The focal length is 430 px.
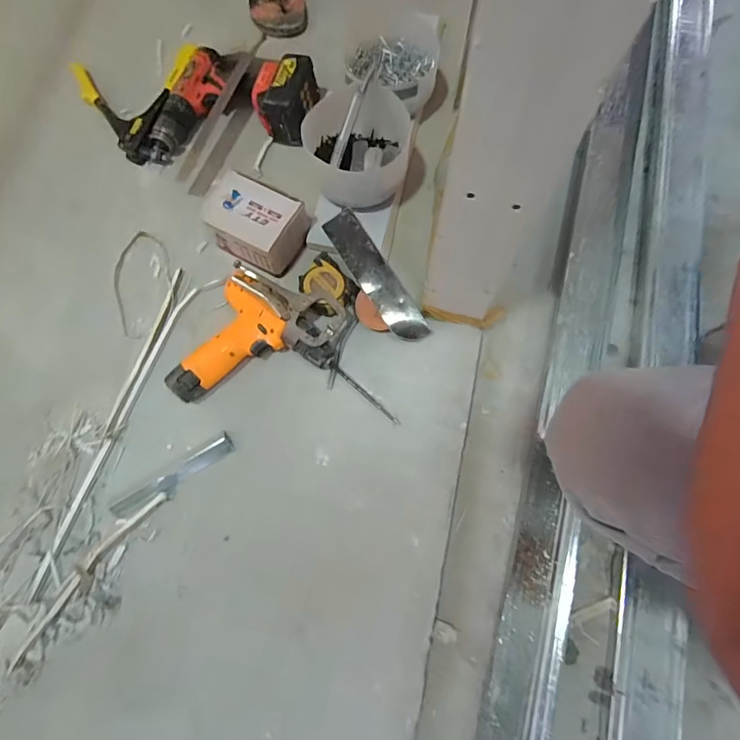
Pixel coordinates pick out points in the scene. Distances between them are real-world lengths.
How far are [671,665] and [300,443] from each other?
1.715 feet

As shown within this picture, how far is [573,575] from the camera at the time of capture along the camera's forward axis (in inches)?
21.82

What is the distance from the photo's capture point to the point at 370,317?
619 mm

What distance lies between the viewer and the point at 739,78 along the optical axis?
0.737 metres

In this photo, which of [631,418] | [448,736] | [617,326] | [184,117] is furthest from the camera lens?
[184,117]

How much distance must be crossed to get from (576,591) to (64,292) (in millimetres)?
811

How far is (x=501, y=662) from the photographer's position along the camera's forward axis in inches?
20.94

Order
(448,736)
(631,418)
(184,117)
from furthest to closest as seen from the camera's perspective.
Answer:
(184,117) > (448,736) > (631,418)

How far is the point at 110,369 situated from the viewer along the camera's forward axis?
2.063 ft

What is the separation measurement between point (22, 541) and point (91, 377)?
8.96 inches

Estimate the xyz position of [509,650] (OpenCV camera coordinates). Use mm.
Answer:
(172, 346, 532)

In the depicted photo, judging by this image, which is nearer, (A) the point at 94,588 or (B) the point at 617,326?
(A) the point at 94,588

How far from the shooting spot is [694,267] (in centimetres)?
62.8

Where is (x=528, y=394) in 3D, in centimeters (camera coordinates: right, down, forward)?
(23.2, 3.6, 63.2)

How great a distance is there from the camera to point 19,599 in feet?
1.773

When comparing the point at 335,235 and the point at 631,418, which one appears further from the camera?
the point at 335,235

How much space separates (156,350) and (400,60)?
59.3 cm

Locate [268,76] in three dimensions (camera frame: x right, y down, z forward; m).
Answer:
(-0.159, -0.460, 0.676)

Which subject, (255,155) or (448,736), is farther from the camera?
(255,155)

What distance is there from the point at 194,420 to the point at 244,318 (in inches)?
6.24

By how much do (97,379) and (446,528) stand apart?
1.740ft

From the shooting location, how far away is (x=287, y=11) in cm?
80.1

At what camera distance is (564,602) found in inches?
21.60
